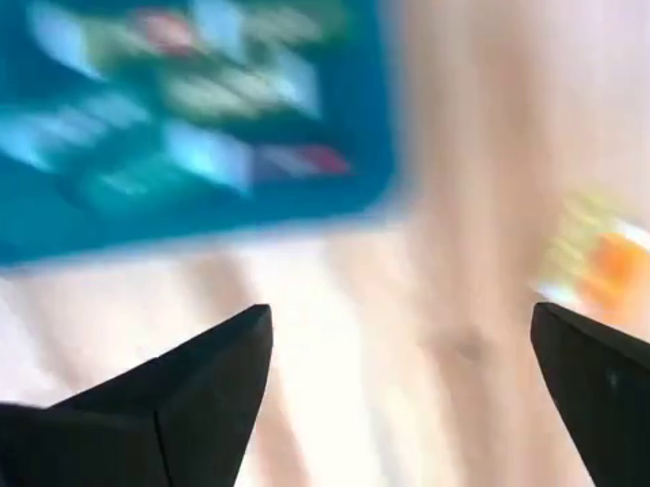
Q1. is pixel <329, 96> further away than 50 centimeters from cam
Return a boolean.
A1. false

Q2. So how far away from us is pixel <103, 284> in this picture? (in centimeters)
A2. approximately 25.4 centimeters

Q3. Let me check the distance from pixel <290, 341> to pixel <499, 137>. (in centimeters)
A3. approximately 16.1 centimeters

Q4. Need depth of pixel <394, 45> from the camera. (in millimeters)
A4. approximately 211 millimeters

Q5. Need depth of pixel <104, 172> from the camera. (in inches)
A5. approximately 9.2 inches

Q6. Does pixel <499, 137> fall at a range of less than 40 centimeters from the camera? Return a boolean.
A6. true

